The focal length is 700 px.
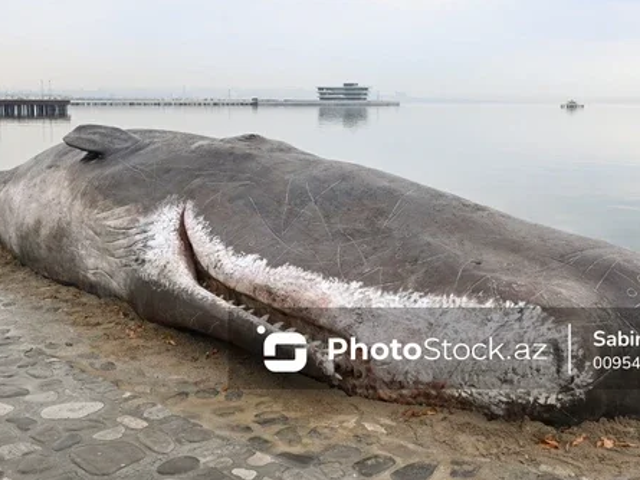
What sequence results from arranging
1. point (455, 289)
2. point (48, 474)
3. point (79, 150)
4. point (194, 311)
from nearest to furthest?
point (48, 474) < point (455, 289) < point (194, 311) < point (79, 150)

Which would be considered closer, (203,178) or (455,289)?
(455,289)

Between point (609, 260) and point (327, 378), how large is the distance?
2.08m

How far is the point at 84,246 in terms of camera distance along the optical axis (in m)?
7.19

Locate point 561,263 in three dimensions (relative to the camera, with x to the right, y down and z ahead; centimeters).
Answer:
(159, 15, 464)

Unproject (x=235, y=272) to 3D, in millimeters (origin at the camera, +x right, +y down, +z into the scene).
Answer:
(-670, 252, 5539)

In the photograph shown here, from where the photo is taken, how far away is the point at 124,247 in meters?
6.64

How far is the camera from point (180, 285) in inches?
234

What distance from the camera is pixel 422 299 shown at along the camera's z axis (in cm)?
470

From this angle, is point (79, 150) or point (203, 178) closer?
point (203, 178)

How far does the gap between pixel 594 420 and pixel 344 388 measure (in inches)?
64.5

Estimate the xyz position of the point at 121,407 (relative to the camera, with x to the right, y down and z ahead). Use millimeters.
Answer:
(-1354, 1138, 4835)

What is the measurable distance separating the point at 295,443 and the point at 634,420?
2.13m

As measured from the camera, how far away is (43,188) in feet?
26.3

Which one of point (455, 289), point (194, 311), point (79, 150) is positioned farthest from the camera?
point (79, 150)

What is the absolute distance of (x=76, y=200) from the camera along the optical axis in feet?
24.2

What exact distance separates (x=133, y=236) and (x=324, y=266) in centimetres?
228

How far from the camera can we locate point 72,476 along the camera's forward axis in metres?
3.87

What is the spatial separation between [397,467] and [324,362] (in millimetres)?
1099

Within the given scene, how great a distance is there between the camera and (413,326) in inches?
184

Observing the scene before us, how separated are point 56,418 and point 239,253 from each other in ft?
5.87

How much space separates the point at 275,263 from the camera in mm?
5334

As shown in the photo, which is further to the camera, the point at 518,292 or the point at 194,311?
the point at 194,311
